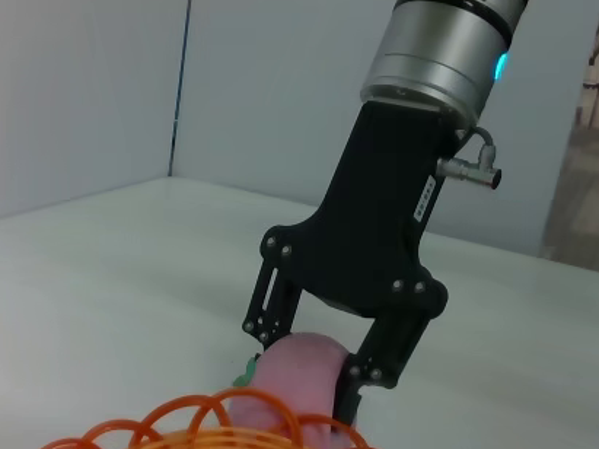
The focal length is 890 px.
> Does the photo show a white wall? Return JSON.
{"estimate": true}
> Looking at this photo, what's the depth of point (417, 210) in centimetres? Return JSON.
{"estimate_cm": 39}
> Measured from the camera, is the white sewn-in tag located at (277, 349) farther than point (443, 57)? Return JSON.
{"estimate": null}
